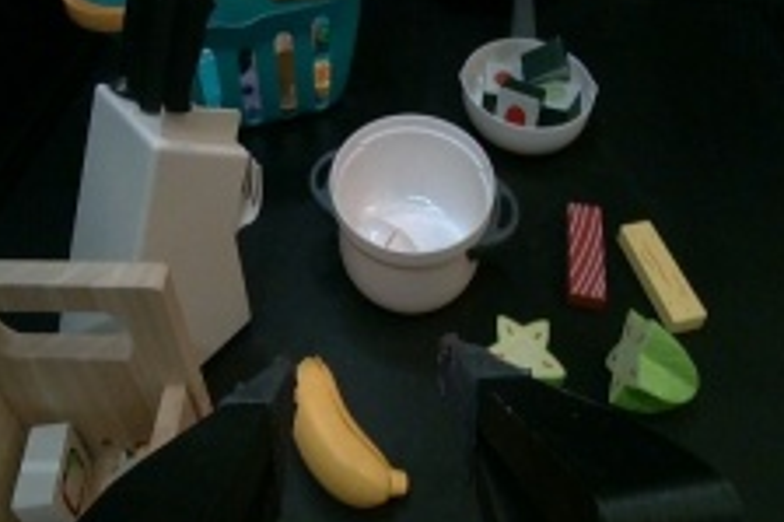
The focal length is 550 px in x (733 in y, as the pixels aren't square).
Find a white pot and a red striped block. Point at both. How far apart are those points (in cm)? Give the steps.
White pot: pixel (414, 201), depth ~ 44.3 cm
Red striped block: pixel (586, 222), depth ~ 42.7 cm
Difference across the image ~ 13.3 cm
Depth difference = 44.3 - 42.7 = 1.6 cm
Straight-line distance = sqrt(difference across the image**2 + depth difference**2) = sqrt(13.3**2 + 1.6**2) = 13.4 cm
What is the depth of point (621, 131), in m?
0.50
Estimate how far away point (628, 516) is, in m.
0.07
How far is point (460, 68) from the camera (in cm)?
56.3
